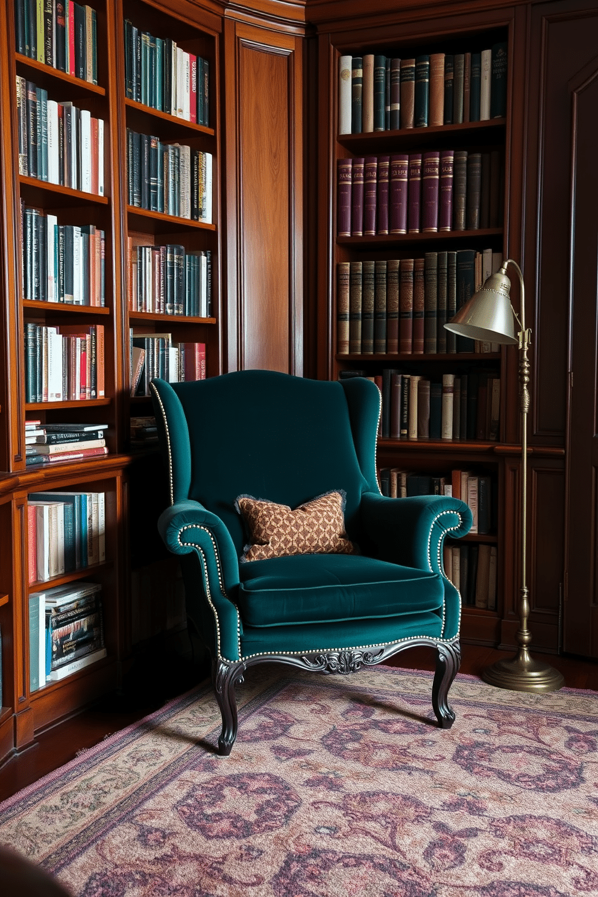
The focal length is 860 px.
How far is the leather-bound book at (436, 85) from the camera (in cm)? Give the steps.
Edges: (437, 53), (436, 125)
Physical size ~ 29.9 cm
Size in the image = sqrt((437 - 436)**2 + (125 - 53)**2) = 72 px
Distance = focal length * physical size / size in the image = 860 * 29.9 / 72 = 357.1 cm
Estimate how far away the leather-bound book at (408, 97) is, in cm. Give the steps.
Edges: (407, 59), (407, 128)
Physical size ~ 29.1 cm
Size in the image = 128 - 59 = 69 px
Distance = focal length * physical size / size in the image = 860 * 29.1 / 69 = 362.7 cm
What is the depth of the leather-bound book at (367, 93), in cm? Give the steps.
Edges: (368, 54), (367, 132)
Physical size ~ 33.6 cm
Size in the image = sqrt((368 - 367)**2 + (132 - 54)**2) = 78 px
Distance = focal length * physical size / size in the image = 860 * 33.6 / 78 = 370.5 cm
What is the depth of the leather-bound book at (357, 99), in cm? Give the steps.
Edges: (357, 57), (356, 133)
Physical size ~ 32.8 cm
Size in the image = sqrt((357 - 356)**2 + (133 - 57)**2) = 76 px
Distance = focal length * physical size / size in the image = 860 * 32.8 / 76 = 371.2 cm
